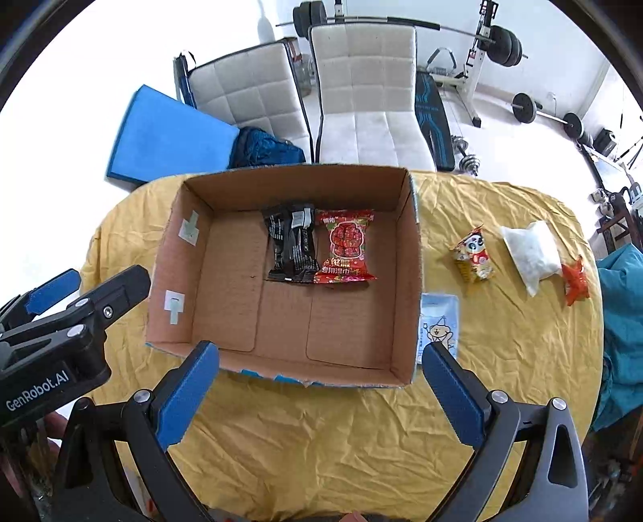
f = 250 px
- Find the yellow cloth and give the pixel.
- x=322, y=442
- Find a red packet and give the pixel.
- x=348, y=245
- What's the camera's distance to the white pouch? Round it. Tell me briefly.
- The distance between the lens and the white pouch is 0.29m.
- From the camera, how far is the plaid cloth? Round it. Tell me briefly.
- I don't see a plaid cloth.
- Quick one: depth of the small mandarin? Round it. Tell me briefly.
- I can't tell, because I don't see any small mandarin.
